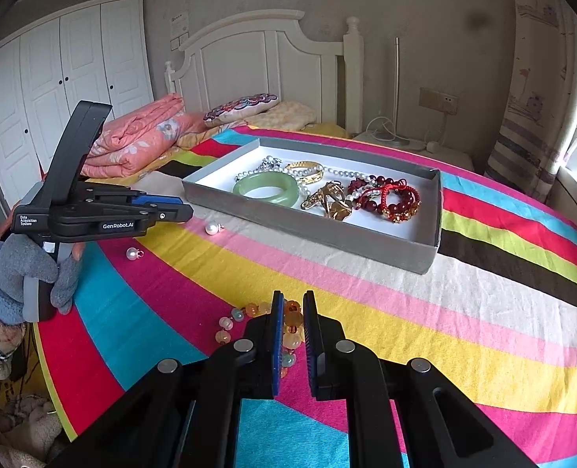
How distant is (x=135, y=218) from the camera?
0.16m

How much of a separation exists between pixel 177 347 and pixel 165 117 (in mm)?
1240

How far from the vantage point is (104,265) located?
0.712 ft

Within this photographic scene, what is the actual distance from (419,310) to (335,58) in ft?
3.67

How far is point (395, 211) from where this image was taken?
23.4 cm

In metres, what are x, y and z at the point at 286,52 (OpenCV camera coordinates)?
(-0.014, -0.907, 0.966)

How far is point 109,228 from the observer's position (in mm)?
141

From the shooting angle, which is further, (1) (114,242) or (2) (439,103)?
(2) (439,103)

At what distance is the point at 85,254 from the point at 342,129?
104.9cm

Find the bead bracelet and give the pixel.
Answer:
(251,308)

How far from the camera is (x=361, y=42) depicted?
0.77 meters

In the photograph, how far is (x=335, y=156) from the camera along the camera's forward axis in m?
0.34

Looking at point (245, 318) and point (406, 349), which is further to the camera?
point (245, 318)

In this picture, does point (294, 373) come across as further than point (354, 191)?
No

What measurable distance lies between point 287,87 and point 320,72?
0.686 feet

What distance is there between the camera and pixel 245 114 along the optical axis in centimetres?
94.6

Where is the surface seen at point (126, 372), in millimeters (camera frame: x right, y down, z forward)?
(-118, 99, 126)

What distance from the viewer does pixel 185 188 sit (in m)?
0.28
